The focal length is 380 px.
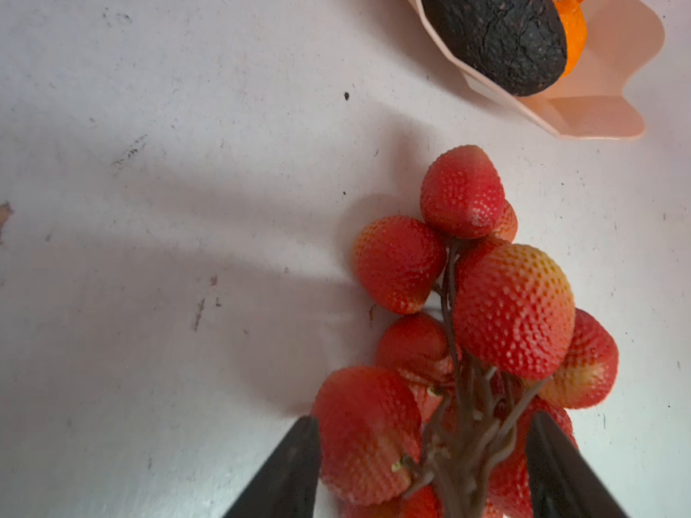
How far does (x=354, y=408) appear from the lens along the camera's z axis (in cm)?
12.0

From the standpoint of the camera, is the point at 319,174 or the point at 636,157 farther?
the point at 636,157

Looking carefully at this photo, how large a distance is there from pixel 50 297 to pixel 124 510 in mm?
62

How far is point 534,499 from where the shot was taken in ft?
0.286

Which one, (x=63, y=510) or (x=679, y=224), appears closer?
(x=63, y=510)

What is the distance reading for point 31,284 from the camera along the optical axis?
128 mm

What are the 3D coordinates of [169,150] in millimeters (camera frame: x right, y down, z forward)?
(-59, -36, 145)

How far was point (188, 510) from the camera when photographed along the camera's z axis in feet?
0.464

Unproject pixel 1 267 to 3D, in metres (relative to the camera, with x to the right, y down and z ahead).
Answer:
(-0.091, 0.001, 0.126)

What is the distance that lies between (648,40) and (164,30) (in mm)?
281

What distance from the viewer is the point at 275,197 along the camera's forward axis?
0.525 ft

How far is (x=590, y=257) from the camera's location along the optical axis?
26.5 centimetres

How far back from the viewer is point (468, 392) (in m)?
0.126

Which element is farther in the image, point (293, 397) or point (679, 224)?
point (679, 224)

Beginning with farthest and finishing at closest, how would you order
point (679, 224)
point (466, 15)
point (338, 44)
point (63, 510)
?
point (679, 224)
point (338, 44)
point (466, 15)
point (63, 510)

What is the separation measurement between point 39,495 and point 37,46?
0.120 meters

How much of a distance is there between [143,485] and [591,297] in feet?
0.901

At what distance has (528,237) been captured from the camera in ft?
0.764

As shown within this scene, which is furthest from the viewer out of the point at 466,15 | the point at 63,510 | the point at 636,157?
the point at 636,157

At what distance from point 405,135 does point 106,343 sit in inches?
5.60

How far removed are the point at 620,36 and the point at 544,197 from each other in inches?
4.59

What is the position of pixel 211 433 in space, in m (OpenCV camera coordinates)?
(-0.042, 0.054, 0.145)

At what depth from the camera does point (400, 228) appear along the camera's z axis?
6.00 inches
